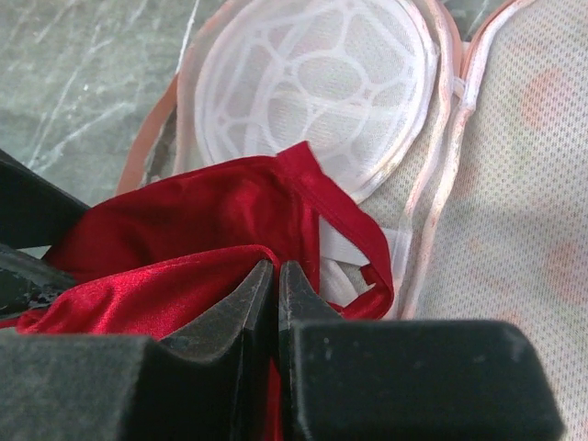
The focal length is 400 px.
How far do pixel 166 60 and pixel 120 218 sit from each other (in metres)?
0.172

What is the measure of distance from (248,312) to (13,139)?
0.403 meters

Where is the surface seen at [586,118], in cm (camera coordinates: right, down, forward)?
(13.4, -4.7, 18.1)

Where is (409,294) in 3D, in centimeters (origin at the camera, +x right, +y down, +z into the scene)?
(6.0, 3.9, 20.9)

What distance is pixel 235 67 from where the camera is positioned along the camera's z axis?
0.261 meters

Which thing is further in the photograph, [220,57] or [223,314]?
[220,57]

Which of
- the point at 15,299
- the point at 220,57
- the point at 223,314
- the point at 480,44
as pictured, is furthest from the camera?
the point at 220,57

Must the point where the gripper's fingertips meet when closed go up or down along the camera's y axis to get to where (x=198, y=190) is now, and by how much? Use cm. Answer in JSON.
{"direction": "up", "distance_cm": 3.3}

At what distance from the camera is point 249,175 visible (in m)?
0.209

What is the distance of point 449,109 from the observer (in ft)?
0.660

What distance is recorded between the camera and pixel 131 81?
329 mm

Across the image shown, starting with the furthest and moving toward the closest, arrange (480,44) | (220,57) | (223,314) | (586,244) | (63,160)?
(63,160) → (220,57) → (480,44) → (586,244) → (223,314)

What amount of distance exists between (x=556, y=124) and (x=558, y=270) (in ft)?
0.229

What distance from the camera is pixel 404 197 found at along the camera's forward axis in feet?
0.690

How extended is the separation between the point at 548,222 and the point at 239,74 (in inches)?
7.88

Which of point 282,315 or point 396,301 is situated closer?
point 282,315

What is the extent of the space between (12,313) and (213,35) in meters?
0.194

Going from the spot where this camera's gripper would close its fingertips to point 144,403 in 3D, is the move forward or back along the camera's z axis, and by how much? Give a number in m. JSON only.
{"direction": "back", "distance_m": 0.115}

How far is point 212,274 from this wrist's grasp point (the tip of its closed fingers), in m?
0.026

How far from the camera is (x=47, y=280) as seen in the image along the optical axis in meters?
0.152

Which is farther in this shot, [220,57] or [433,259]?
[220,57]

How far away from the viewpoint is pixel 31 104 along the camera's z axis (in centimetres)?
37.9

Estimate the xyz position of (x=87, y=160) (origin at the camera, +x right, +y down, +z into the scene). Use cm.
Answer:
(-17.5, -5.1, 33.5)

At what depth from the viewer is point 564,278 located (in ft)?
0.619

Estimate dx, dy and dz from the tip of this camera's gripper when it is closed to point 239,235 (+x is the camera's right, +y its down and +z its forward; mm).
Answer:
(-22, -10, 54)

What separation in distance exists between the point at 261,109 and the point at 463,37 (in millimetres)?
128

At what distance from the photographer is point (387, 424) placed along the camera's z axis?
29 millimetres
